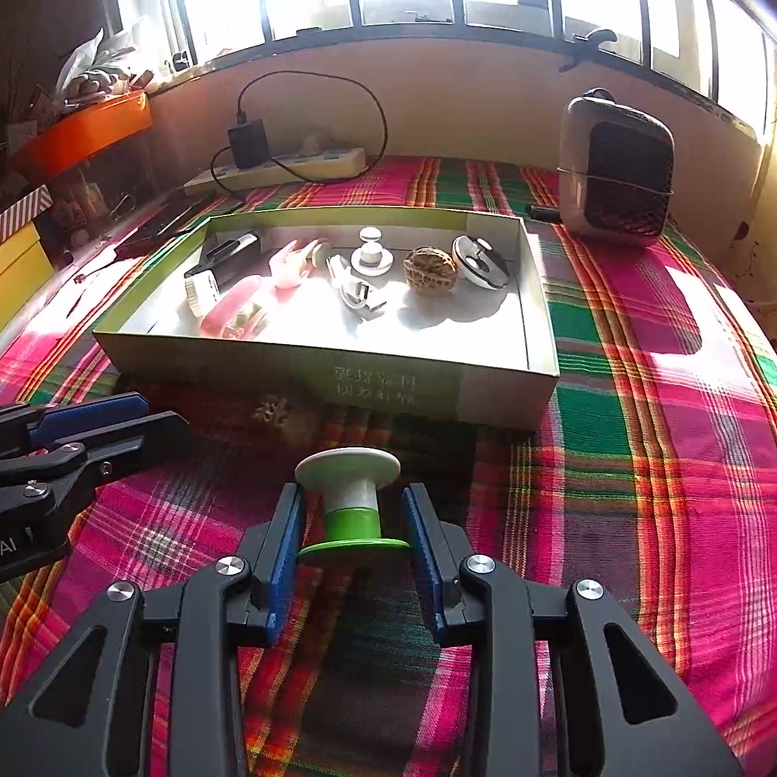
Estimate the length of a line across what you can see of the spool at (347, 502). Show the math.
Real size ~ 3.3 cm
Opposite edges: (342, 447), (354, 561)
Size in the image = sqrt((354 - 342)**2 + (561 - 447)**2) = 115 px
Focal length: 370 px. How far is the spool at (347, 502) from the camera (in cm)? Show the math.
Distance = focal length * real size / size in the image = 370 * 3.3 / 115 = 10.6 cm
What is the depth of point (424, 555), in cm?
8.4
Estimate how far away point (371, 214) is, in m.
0.234
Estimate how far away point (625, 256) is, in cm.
24.0
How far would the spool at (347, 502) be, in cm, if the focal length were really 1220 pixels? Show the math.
Distance = focal length * real size / size in the image = 1220 * 3.3 / 115 = 35.0 cm
